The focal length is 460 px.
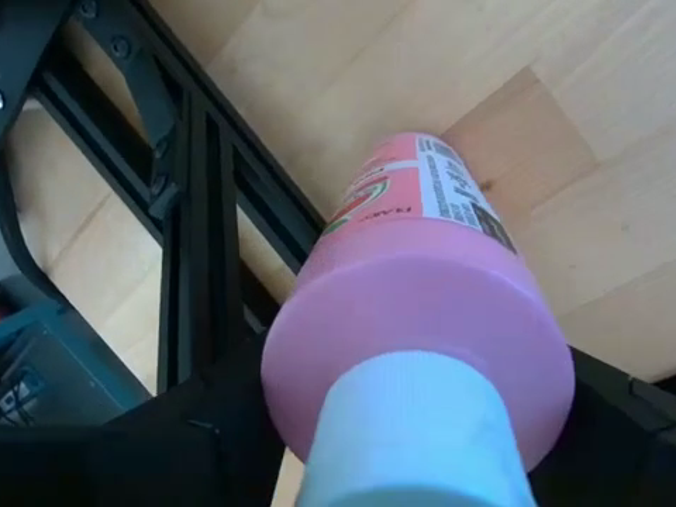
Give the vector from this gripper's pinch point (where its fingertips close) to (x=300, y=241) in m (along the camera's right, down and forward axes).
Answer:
(-0.031, -0.026, 0.100)

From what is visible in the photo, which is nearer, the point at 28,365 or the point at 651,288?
the point at 651,288

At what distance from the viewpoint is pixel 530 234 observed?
18.8 centimetres

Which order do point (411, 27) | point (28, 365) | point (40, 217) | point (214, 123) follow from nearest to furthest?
point (411, 27)
point (214, 123)
point (40, 217)
point (28, 365)

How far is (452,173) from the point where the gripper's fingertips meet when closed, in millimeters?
46

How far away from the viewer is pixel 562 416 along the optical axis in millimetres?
71

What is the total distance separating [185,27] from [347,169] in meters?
0.10

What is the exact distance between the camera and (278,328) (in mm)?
74

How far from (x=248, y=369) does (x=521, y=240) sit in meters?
0.15

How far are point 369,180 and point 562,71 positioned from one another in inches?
3.88

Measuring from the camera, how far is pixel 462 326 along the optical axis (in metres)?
0.07

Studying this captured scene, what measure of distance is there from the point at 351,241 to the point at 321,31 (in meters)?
0.14

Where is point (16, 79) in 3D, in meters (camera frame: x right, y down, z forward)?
(-0.155, -0.084, 0.225)

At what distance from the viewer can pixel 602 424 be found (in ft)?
0.22

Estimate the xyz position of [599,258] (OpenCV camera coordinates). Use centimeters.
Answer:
(10.7, 0.2, 18.1)

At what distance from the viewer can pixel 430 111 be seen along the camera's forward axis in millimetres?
185

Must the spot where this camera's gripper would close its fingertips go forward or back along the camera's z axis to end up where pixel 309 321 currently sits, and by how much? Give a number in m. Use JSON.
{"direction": "back", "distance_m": 0.037}

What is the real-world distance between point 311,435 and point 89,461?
4.4cm

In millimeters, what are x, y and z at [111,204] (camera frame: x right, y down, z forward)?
(-130, -28, 267)

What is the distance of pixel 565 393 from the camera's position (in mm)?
70

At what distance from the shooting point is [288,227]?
0.21m

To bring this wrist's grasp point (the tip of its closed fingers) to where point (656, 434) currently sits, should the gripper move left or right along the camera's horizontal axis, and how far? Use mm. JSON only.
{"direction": "right", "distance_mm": 27}

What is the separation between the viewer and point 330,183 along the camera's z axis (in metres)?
0.21

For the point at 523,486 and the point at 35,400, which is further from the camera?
the point at 35,400

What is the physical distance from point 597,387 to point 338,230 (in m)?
0.05

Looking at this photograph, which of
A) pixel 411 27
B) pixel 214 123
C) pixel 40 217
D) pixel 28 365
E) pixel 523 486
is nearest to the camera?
pixel 523 486
